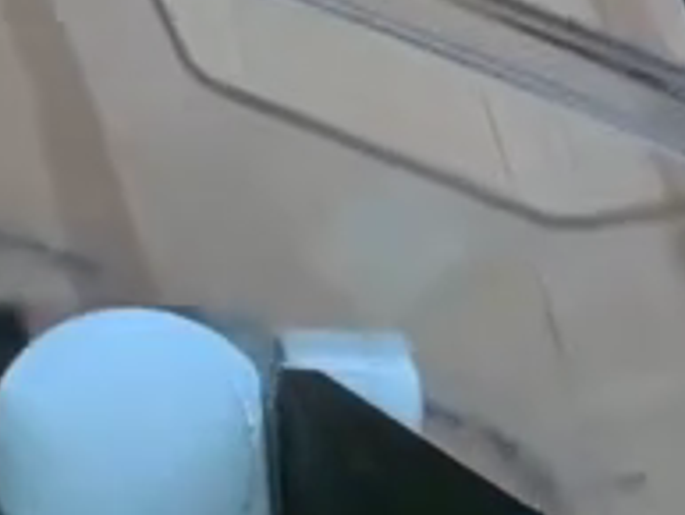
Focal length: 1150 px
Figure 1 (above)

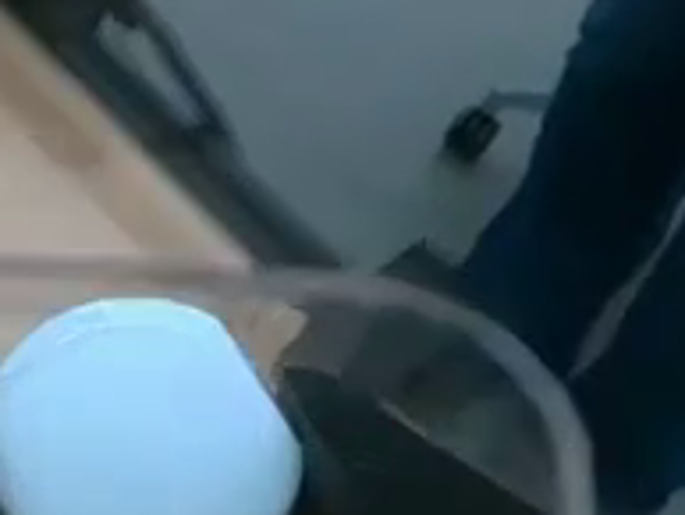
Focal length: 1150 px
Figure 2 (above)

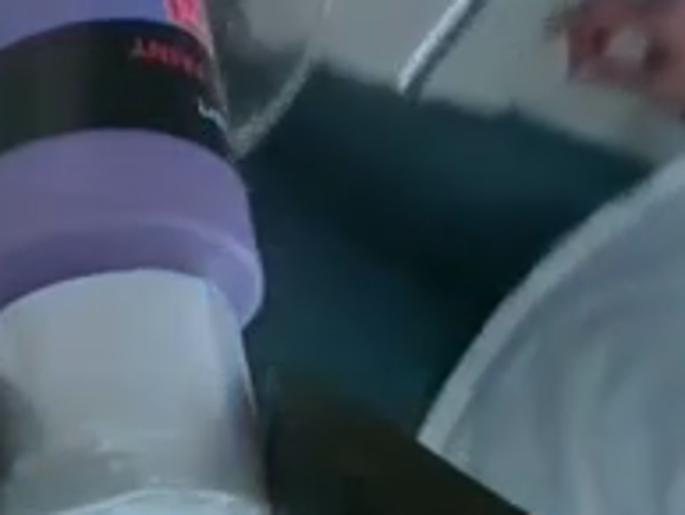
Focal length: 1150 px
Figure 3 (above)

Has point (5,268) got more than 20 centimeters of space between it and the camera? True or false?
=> false
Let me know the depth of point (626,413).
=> 70.6 centimeters
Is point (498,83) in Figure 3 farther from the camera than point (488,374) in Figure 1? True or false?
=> true
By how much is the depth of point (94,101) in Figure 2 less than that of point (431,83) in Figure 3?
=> 174.8 centimeters
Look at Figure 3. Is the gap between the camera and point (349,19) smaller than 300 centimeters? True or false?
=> true
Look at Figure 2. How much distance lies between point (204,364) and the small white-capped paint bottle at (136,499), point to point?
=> 1.4 centimeters
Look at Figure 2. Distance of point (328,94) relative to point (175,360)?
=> 139.7 centimeters
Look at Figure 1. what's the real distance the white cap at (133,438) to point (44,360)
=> 1.1 centimeters
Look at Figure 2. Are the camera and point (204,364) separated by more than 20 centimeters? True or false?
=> false
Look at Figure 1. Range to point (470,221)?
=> 24.2 centimeters
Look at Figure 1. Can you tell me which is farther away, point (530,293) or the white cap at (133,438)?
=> point (530,293)
